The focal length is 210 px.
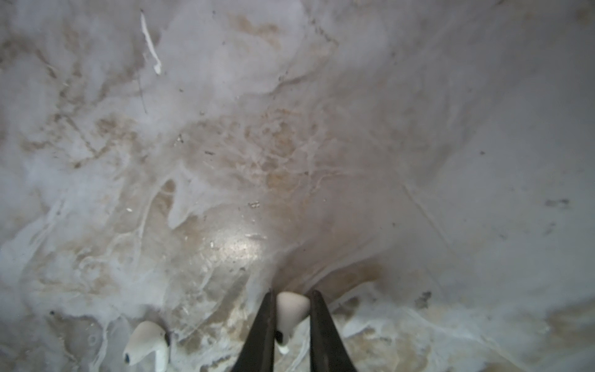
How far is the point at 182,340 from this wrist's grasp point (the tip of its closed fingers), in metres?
0.067

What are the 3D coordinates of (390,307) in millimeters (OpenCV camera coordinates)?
(44, 52, 93)

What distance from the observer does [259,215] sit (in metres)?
0.089

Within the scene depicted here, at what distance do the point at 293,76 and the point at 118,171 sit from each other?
8.3cm

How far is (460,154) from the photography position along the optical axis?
75 millimetres

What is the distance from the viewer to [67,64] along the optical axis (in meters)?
0.081

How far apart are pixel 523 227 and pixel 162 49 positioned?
0.488ft

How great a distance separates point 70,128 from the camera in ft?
0.288

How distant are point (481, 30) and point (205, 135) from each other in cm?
9.9

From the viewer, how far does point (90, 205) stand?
0.096 metres

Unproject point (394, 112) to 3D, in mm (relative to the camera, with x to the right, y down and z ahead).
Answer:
(36, -24, 74)

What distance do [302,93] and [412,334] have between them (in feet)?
0.361

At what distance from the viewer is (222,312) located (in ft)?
0.341

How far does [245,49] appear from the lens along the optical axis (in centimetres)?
7.4

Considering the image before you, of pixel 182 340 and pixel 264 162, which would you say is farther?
pixel 182 340

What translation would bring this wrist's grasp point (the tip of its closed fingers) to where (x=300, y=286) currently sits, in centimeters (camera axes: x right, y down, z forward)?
(0.5, -0.6, 0.1)

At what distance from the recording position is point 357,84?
7.3 cm

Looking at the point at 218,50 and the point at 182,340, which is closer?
the point at 218,50

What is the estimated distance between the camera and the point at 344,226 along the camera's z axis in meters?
0.086

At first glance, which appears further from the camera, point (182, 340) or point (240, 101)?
point (182, 340)

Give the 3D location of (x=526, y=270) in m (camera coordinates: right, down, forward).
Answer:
(0.093, 0.032, 0.083)

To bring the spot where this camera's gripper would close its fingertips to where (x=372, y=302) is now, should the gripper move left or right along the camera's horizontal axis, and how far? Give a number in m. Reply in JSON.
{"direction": "right", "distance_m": 0.037}

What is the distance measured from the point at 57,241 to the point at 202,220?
0.261 feet

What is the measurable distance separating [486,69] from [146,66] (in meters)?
0.119

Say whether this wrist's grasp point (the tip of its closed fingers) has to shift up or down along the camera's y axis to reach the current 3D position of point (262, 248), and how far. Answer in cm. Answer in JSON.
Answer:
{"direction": "up", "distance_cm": 2.4}
